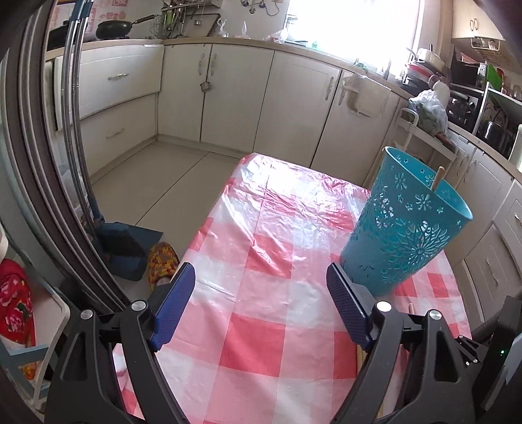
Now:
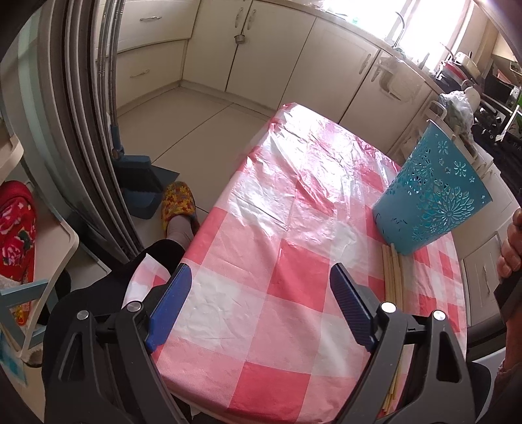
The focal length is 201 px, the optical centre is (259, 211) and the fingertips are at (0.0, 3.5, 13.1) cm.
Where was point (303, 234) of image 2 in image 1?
[255, 305]
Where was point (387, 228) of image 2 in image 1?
[355, 275]
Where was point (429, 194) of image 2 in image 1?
[392, 236]
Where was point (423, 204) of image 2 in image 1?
[387, 248]
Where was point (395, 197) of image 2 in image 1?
[358, 243]
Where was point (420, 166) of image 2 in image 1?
[379, 206]
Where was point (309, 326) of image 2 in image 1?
[264, 390]
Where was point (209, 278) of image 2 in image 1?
[166, 354]
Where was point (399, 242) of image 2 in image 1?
[371, 286]
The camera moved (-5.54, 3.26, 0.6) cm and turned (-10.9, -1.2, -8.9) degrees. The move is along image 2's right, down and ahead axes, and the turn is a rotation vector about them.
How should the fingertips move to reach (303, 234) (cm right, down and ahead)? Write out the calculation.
Match in image 1: (255, 305)
Lens distortion: small
Corrected for the turn = (255, 305) rotated by (10.9, 1.2, 8.9) degrees = (249, 261)
Parallax in x = 249 - 303 = -54 px
Pixels from centre = 249 - 259 = -10 px
Depth = (focal length · move right - pixels from centre · move ahead) / parallax = (201 · (-5.54) - (-10) · 0.6) / (-54) = (-1113.54 - (-6)) / (-54) = -1107.54 / (-54) = 20.5 cm
Right of the camera ≈ 4.6 cm
Down from the camera ≈ 2.4 cm
Offset = (right, down, depth) - fingertips = (4.6, 2.4, 20.5) - (0.0, 3.5, 13.1) = (4.6, -1.1, 7.4) cm
Between the fingers? no
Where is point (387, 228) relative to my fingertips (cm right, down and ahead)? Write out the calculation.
Match in image 1: (355, 275)
Lens distortion: too large to triangulate
Depth by eye ≈ 22.7 cm
Right of the camera ≈ 16.9 cm
Down from the camera ≈ 2.1 cm
Offset = (right, down, depth) - fingertips = (16.9, 2.1, 22.7) - (0.0, 3.5, 13.1) = (16.9, -1.4, 9.6) cm
Between the fingers? no
